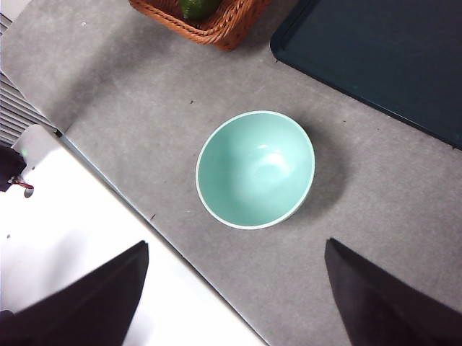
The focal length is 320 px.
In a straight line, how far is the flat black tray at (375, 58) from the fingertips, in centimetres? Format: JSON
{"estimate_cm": 31.8}

